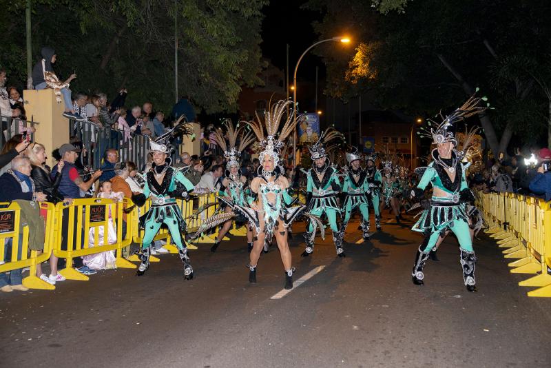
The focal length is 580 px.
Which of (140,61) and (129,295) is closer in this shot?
(129,295)

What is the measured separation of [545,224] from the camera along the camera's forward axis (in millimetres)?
8742

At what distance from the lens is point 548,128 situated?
2319 cm

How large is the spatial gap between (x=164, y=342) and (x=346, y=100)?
3017cm

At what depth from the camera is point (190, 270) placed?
30.8 ft

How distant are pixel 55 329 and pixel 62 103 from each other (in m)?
8.02

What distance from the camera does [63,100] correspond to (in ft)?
43.3

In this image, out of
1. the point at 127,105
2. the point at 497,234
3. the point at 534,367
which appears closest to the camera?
the point at 534,367

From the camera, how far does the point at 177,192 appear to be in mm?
9508

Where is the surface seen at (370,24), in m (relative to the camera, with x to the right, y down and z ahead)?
(5.00, -8.36, 30.20)

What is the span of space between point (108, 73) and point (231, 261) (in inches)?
608

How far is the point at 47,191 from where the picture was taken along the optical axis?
9.16 m

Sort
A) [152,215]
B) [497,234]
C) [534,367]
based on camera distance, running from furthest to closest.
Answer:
[497,234] → [152,215] → [534,367]

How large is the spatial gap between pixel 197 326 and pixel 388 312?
2325 millimetres

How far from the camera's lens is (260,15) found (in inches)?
955

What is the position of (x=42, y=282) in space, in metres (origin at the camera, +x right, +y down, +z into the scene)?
(-3.47, 1.47, 8.58)

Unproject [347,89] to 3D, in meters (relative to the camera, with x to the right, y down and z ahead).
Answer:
(4.31, -5.66, 34.47)

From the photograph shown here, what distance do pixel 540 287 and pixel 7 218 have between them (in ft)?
25.8

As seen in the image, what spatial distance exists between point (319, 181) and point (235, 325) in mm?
6094

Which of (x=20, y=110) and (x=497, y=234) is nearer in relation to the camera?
(x=20, y=110)

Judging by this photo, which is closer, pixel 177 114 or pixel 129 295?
pixel 129 295

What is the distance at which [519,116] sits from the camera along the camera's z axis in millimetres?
24000

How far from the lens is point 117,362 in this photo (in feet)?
17.0
